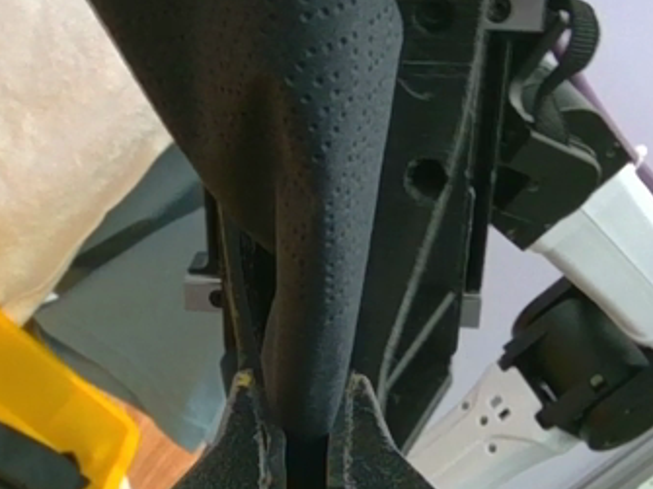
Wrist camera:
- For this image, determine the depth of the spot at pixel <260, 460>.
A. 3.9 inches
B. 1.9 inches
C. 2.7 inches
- A
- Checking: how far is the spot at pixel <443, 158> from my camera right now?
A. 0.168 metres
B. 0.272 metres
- A
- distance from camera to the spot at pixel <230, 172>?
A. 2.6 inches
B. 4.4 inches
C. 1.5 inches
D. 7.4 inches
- B
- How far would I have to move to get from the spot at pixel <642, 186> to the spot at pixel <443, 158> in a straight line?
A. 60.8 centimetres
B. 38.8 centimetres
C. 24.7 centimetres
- C
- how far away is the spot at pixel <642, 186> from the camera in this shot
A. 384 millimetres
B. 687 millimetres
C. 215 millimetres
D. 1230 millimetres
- A
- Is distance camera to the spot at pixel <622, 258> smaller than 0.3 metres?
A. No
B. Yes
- A
